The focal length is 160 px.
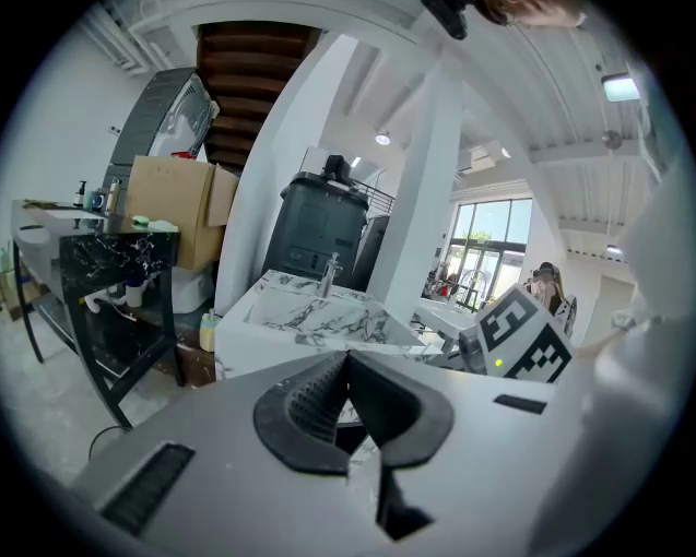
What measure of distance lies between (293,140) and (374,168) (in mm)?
5544

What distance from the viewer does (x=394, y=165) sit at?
5074 millimetres

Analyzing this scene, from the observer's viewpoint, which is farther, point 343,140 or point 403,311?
point 343,140

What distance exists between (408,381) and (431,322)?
80.6 cm

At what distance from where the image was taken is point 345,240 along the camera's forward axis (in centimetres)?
99.6

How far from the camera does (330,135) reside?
14.201ft

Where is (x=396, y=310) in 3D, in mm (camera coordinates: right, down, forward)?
(244, 165, 814)

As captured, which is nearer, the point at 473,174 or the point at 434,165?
the point at 434,165

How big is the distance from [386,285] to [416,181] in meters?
0.555

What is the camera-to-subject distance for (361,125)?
4.200 m

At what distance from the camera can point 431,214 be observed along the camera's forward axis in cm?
74.1

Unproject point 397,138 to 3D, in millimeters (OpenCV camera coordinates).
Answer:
(1656, -4677, 4354)

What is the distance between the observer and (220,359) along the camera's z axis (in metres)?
0.204

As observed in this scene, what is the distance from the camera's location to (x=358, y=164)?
5.259 m

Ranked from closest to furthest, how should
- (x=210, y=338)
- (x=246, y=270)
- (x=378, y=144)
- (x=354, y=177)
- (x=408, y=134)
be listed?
(x=210, y=338), (x=246, y=270), (x=408, y=134), (x=378, y=144), (x=354, y=177)

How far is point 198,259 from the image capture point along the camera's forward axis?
1.950 ft

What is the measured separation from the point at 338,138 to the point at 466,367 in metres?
6.346

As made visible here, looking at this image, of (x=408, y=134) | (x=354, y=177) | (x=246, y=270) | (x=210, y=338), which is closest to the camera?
(x=210, y=338)

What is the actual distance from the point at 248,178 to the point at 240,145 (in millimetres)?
1782

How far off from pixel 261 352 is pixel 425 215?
2.745 feet

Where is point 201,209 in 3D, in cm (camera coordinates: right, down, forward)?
(-60.0, -28.1, 50.9)

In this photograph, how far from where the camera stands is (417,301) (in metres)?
0.840
